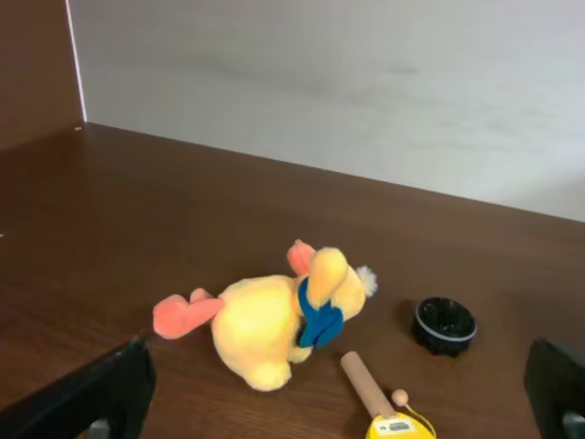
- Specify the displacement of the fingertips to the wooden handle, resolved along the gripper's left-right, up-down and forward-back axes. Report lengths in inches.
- Right by 0.8 inches, down by 6.2 inches and forward by 4.9 inches
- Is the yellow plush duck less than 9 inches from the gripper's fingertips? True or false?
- True
